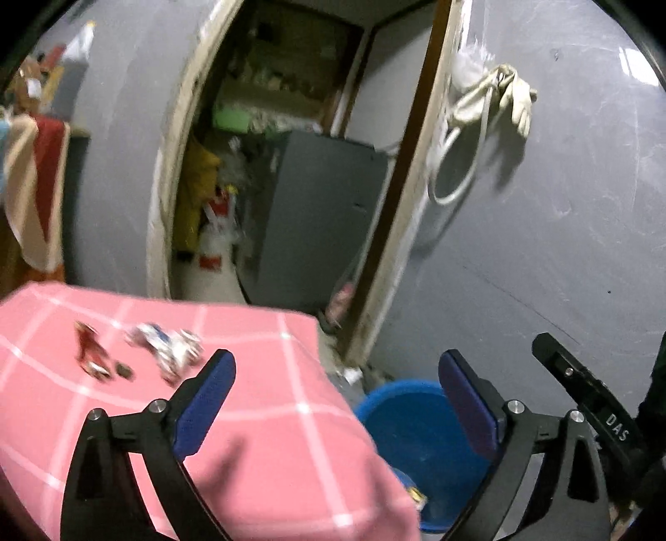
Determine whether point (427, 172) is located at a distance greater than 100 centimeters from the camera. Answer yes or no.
No

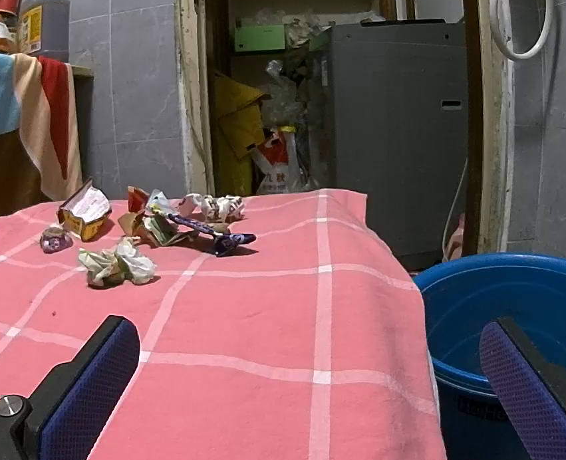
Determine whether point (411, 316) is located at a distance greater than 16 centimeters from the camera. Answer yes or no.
Yes

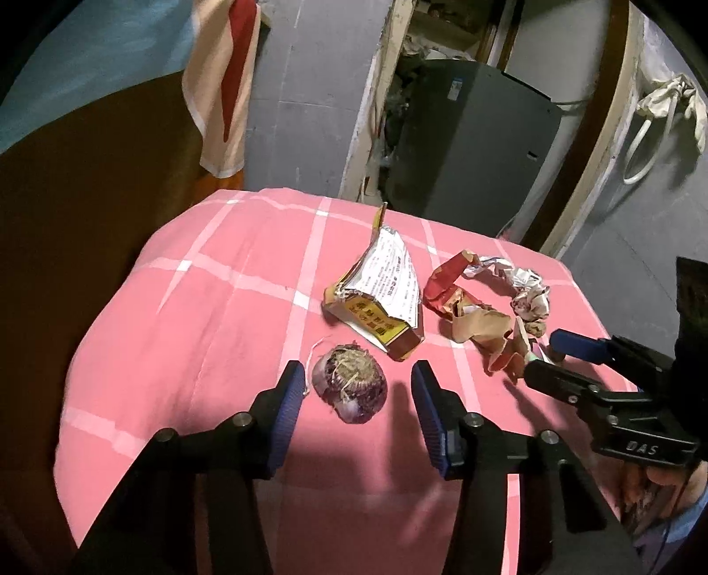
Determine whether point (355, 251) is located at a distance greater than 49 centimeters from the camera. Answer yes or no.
No

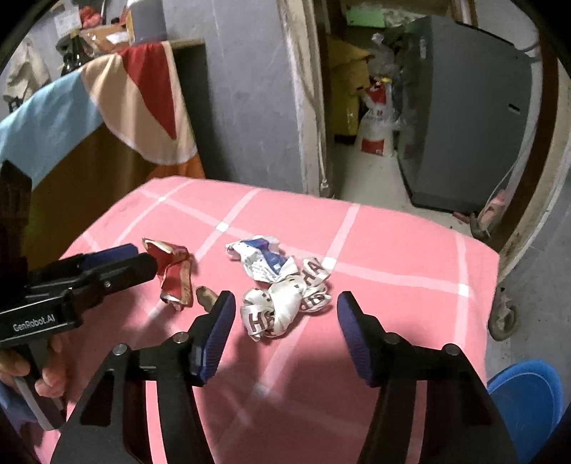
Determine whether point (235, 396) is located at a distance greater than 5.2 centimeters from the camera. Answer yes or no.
Yes

